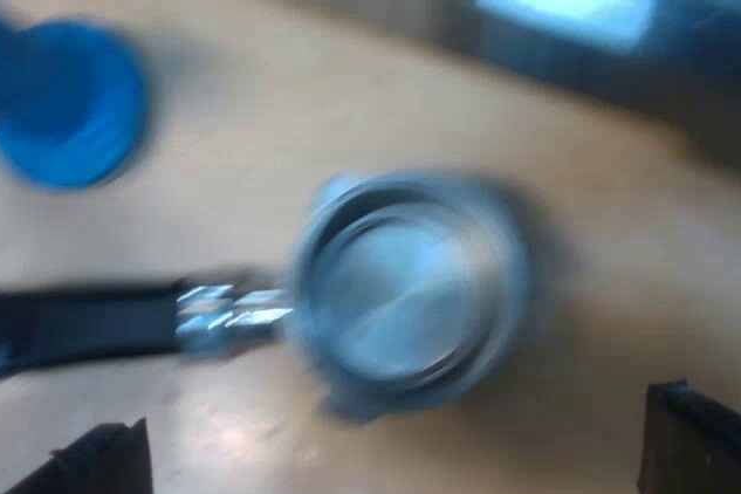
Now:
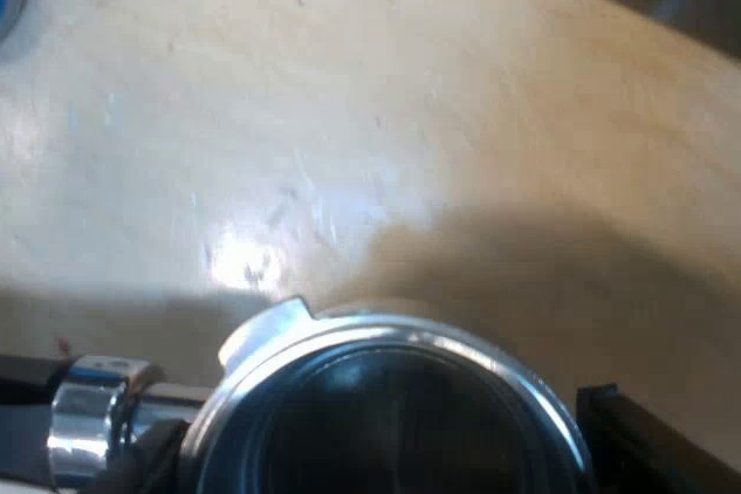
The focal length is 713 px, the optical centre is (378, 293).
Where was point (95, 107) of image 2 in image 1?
[187, 206]
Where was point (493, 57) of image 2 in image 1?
[464, 143]
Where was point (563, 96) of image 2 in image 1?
[515, 163]
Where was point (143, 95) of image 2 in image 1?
[222, 194]
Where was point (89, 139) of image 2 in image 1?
[183, 230]
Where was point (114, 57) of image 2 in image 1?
[200, 171]
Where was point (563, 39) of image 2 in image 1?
[509, 127]
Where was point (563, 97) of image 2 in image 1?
[515, 164]
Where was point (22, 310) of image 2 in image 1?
[131, 365]
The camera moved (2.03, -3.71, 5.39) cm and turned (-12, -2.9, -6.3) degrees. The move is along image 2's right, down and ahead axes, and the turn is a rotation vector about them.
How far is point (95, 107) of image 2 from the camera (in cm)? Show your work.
In image 1: (187, 206)
Lens distortion: small
With the camera's turn undone = (187, 206) rotated by (12, 2.9, 6.3) degrees = (236, 31)
Disparity in x = 236 − 95 = 141 px
Pixels from centre = 236 − 378 = -142 px
Depth = (focal length × move right − pixels from centre × move ahead) ÷ disparity = (713 × 2.03 − (-142) × 5.39) ÷ 141 = (1447.39 − (-765.38)) ÷ 141 = 2212.77 ÷ 141 = 15.7 cm
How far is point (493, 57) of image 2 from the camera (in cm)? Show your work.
In image 1: (464, 143)
Lens distortion: small
With the camera's turn undone = (464, 143) rotated by (12, 2.9, 6.3) degrees = (534, -11)
Disparity in y = -11 − 57 = -68 px
Pixels from centre = -11 − 293 = -304 px
Depth = (focal length × move down − pixels from centre × move ahead) ÷ disparity = (713 × (-3.71) − (-304) × 5.39) ÷ (-68) = (-2645.23 − (-1638.56)) ÷ (-68) = -1006.67 ÷ (-68) = 14.8 cm
